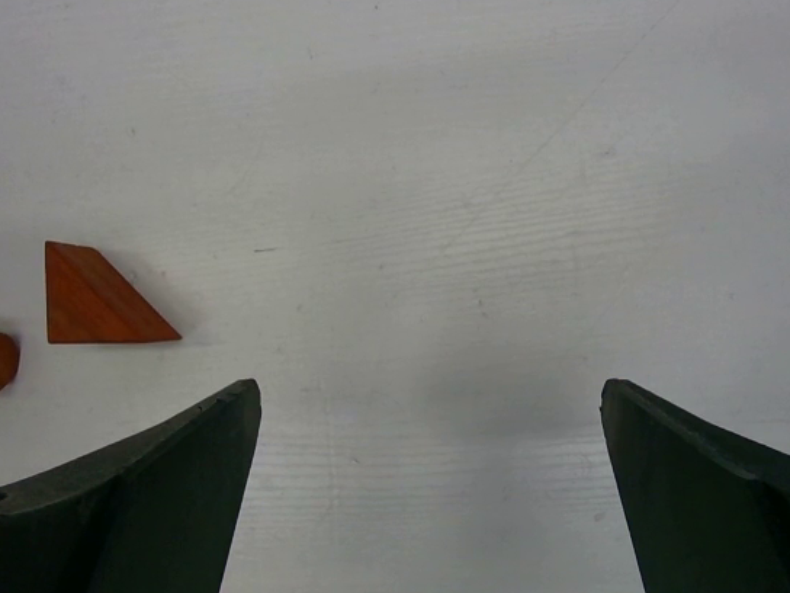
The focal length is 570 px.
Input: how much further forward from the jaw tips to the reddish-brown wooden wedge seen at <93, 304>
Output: About 2.4 inches.
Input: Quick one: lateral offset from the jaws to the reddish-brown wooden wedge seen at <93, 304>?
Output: 5.3 inches left.
